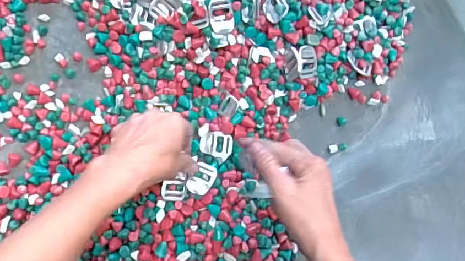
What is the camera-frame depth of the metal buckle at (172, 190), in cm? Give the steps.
Opposite edges: (160, 190), (186, 191)
True size across the view ≈ 2.9 cm
Apparent size = sqrt((186 - 160)^2 + (191 - 190)^2) = 26 px
Focal length ≈ 400 px
Depth = focal length * true size / apparent size = 400 * 2.9 / 26 = 44.6 cm
